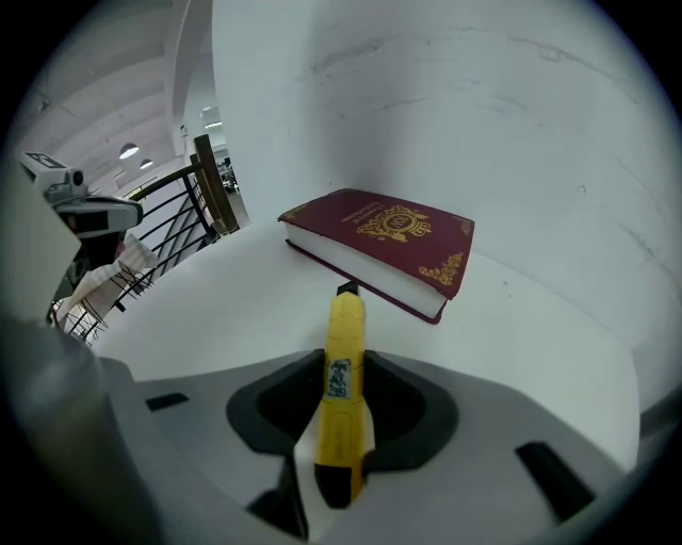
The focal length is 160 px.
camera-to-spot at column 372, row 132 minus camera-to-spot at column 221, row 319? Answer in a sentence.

The spot at column 372, row 132 sits deeper in the scene than the spot at column 221, row 319, by 4.8 cm.

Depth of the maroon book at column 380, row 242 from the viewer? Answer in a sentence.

In this image, the depth of the maroon book at column 380, row 242 is roughly 14.7 cm.

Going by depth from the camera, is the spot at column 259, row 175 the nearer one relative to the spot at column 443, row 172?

no

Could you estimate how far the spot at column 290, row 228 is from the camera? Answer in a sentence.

The camera is separated from the spot at column 290, row 228 by 21.1 cm.

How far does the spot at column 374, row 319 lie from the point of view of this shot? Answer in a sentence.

From the lens, the spot at column 374, row 319 is about 14.4 cm away.

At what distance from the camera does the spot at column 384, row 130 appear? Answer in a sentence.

Measured from the camera, the spot at column 384, row 130 is 18.8 cm away.

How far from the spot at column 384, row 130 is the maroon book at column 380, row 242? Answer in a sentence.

A string stretched from the maroon book at column 380, row 242 to the spot at column 384, row 130 would measure 18.8 cm.

